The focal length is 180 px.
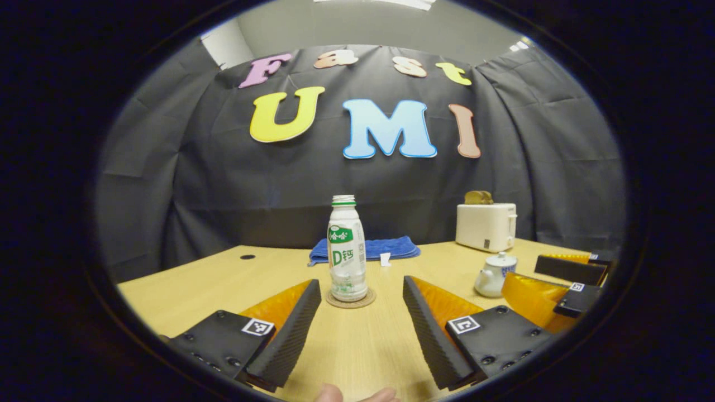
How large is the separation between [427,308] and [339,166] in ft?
1.971

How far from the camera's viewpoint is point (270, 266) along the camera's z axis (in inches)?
17.58

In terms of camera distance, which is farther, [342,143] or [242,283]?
[342,143]

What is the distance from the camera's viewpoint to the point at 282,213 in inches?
24.43

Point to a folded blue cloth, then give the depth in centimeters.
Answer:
(385, 248), 55.8 centimeters

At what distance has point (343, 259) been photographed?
0.252 meters

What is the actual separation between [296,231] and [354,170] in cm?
33.2

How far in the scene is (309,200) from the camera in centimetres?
62.5

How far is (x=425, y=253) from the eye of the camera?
542mm

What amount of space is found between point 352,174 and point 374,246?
0.975ft

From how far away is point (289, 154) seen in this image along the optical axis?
619 millimetres

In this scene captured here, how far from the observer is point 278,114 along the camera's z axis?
2.016 feet

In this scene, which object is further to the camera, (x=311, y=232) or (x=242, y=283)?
(x=311, y=232)

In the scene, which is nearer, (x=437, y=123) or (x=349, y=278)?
(x=349, y=278)

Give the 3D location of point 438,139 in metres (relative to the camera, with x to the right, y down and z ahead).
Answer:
(0.335, -0.306, 0.647)

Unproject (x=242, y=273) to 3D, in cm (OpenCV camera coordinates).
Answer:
(-31.1, 21.3, 36.8)

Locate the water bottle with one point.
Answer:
(347, 252)

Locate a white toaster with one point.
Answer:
(486,225)

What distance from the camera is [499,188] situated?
0.665m

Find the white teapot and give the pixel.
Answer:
(495, 274)

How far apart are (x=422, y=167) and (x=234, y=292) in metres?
0.738

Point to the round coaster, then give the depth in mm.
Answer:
(351,301), 263 mm
